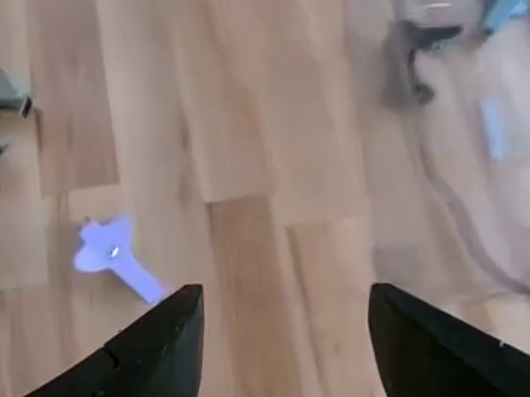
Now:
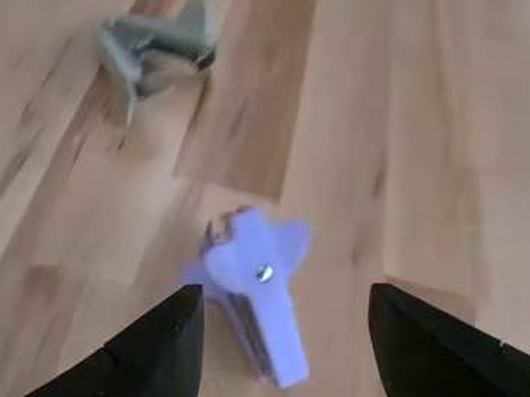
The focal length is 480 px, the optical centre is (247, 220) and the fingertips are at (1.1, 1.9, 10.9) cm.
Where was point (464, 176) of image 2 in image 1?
[245, 101]
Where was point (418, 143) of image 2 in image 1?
[205, 88]
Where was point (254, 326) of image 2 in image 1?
[121, 282]
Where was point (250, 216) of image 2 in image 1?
[90, 225]
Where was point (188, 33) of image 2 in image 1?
[3, 94]
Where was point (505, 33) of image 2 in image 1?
out of view
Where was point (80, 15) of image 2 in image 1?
out of view
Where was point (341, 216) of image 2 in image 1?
[164, 173]
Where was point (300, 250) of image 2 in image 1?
[129, 230]
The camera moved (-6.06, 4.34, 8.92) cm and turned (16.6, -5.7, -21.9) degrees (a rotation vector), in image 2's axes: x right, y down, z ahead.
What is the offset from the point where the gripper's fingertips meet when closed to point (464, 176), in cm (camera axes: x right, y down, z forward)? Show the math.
Same point in image 1: (245, 101)
Lens distortion: small
Corrected for the turn = (245, 101) rotated by (-16.6, 5.7, 21.9) degrees = (309, 256)
Shift in x = 309 - 464 = -155 px
Pixels from centre = 309 - 247 = 62 px
Depth = (focal length * move right - pixels from centre * move ahead) / shift = (480 * (-6.06) - 62 * 8.92) / (-155) = (-2908.8 - 553.04) / (-155) = -3461.84 / (-155) = 22.3 cm
Right of the camera = (x - centre x) * depth / focal length = (464 - 247) * 22.3 / 480 = 10.1 cm
Down from the camera = (y - centre y) * depth / focal length = (176 - 220) * 22.3 / 480 = -2.0 cm
From the fingertips = (right, down, depth) - fingertips = (10.1, -2.0, 22.3) - (1.1, 1.9, 10.9) = (9.0, -3.9, 11.4) cm
If I closed now, would that point be between the fingertips? no
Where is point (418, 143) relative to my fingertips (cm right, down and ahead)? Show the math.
Same point in image 1: (205, 88)
Lens distortion: small
Corrected for the turn = (205, 88) rotated by (-16.6, 5.7, 21.9) degrees = (277, 230)
Shift in x = 277 - 418 = -141 px
Pixels from centre = 277 - 247 = 30 px
Depth = (focal length * move right - pixels from centre * move ahead) / shift = (480 * (-6.06) - 30 * 8.92) / (-141) = (-2908.8 - 267.6) / (-141) = -3176.4 / (-141) = 22.5 cm
Right of the camera = (x - centre x) * depth / focal length = (418 - 247) * 22.5 / 480 = 8.0 cm
Down from the camera = (y - centre y) * depth / focal length = (143 - 220) * 22.5 / 480 = -3.6 cm
From the fingertips = (right, down, depth) - fingertips = (8.0, -3.6, 22.5) - (1.1, 1.9, 10.9) = (6.9, -5.5, 11.6) cm
If I closed now, would that point be between the fingertips? no
